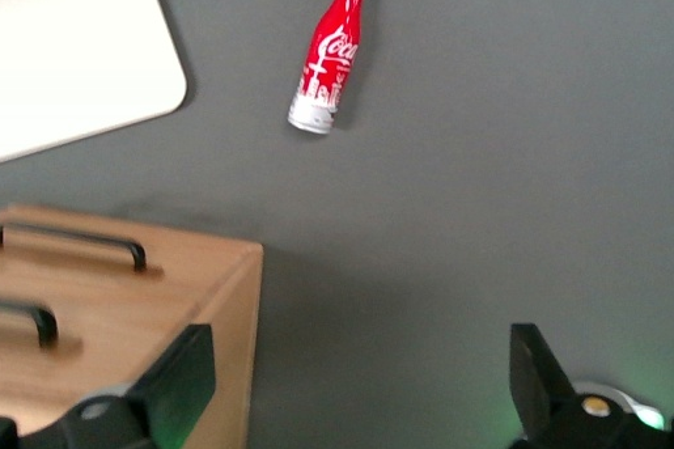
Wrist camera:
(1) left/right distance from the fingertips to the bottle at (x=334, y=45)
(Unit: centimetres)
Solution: left: 5.1
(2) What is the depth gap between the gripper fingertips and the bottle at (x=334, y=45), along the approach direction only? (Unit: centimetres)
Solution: 41.4
